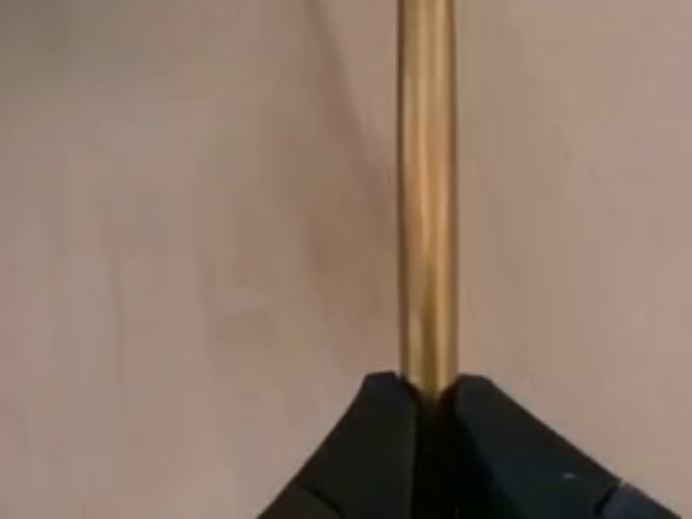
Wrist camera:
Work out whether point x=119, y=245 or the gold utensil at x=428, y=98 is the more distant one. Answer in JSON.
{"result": "point x=119, y=245"}
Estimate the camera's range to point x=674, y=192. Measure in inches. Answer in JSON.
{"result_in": 7.1}
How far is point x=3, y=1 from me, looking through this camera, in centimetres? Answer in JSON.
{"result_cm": 23.9}
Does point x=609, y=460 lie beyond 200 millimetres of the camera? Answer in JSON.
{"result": false}
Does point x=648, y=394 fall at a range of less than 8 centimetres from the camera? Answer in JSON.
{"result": false}
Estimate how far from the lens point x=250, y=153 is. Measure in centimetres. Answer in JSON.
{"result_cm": 20.4}
